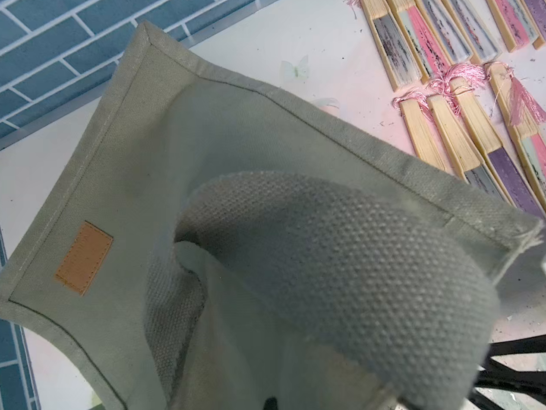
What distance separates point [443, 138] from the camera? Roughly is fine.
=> About 39 cm.
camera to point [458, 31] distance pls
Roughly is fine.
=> Close to 41 cm.
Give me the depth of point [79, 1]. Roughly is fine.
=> Roughly 42 cm.
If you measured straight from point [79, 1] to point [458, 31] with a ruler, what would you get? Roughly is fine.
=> Close to 51 cm.
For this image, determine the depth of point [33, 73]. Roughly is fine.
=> 48 cm, roughly.
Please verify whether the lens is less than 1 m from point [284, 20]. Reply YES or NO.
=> YES
